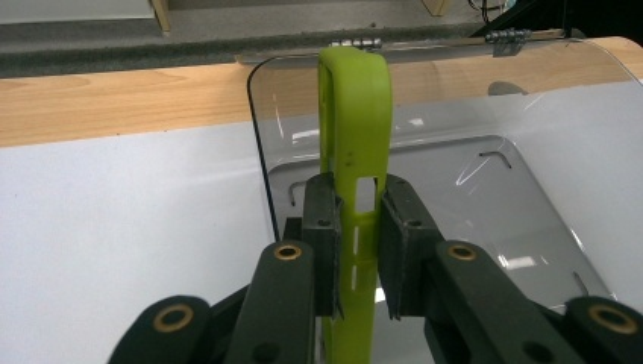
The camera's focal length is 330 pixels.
If you stretched a string from the spot at (37, 50) straight to the lime-green phone case at pixel (357, 152), how long would it be?
152.8 cm
distance camera the spot at (449, 53)
20.5 cm
Tell me if the lime-green phone case at pixel (357, 152) is beyond 20 cm from the camera. Reply YES or NO.
NO
Next: the spot at (226, 326) or the spot at (226, 260), which is closer to the camera?
The spot at (226, 326)
Tell me if the spot at (11, 194) is beyond 40 cm from the camera. Reply YES or NO.
NO
Say which is more distant from the camera: the spot at (220, 29) or the spot at (217, 185).
The spot at (220, 29)
What depth would a depth sensor at the camera report for the spot at (37, 50)?
114.4 cm
Roughly how far is the spot at (217, 185) from the spot at (11, 194) in the actual scene?
13.4 cm
